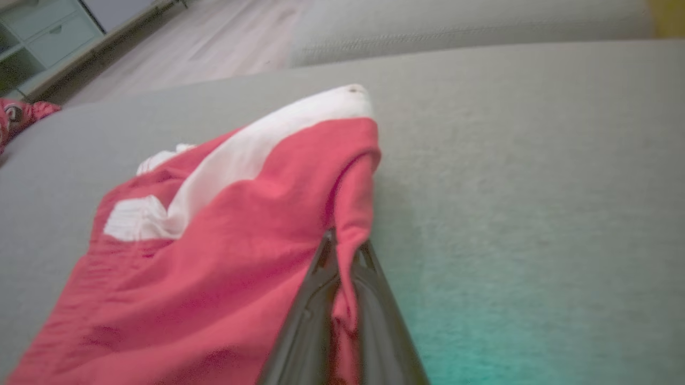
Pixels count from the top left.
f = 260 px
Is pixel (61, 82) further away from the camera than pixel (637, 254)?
yep
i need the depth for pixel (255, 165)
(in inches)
Pixel (255, 165) sits about 4.6 inches away.
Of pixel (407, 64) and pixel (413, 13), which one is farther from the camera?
The more distant is pixel (413, 13).
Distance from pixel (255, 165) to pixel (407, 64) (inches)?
7.6 inches or so.
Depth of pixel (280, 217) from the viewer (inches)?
I'd estimate 4.1 inches.
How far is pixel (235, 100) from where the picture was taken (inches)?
It's roughly 9.9 inches from the lens.
